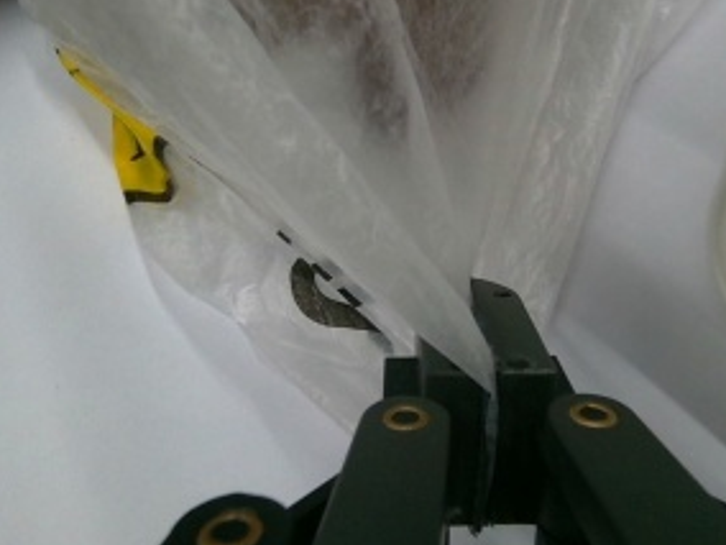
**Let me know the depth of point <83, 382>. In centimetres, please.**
15.0

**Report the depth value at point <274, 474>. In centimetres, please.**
11.9

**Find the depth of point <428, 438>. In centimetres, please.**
6.4

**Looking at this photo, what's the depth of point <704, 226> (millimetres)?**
120

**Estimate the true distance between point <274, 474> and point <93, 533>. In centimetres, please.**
4.3

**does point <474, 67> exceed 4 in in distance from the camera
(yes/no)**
Yes

